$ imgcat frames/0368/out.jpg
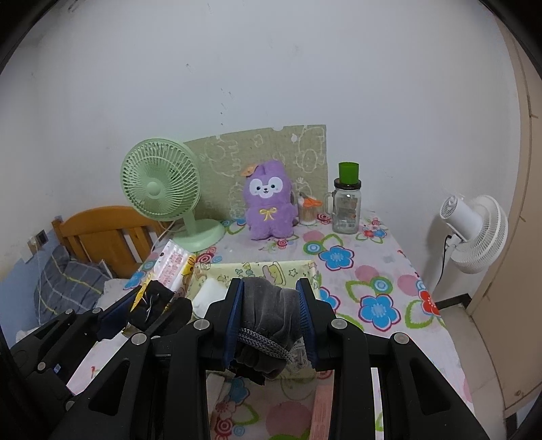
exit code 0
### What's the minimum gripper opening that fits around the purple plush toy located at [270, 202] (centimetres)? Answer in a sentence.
The purple plush toy located at [270, 202] has a width of 12.6 centimeters.

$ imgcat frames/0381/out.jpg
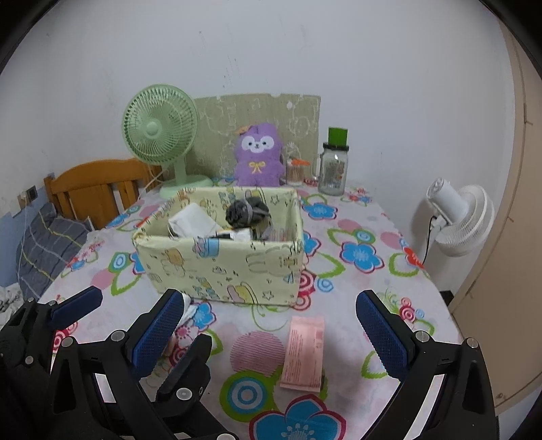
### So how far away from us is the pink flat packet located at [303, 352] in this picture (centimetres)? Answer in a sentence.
The pink flat packet located at [303, 352] lies at roughly 18.7 centimeters from the camera.

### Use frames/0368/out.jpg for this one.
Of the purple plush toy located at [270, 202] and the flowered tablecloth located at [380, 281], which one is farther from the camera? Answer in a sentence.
Of the flowered tablecloth located at [380, 281] and the purple plush toy located at [270, 202], the camera is farther from the purple plush toy.

